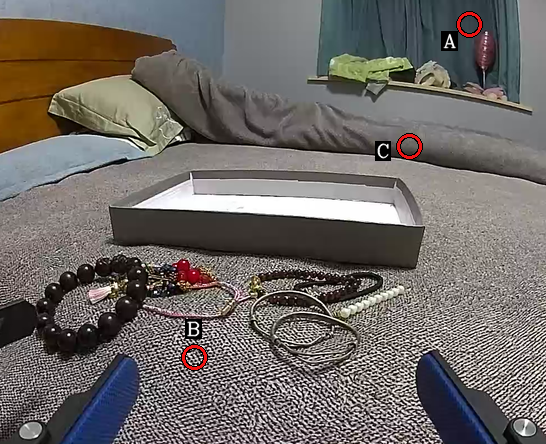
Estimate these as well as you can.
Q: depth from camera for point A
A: 88.8 inches
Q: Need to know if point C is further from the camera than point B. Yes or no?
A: Yes
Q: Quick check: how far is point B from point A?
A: 128.6 inches
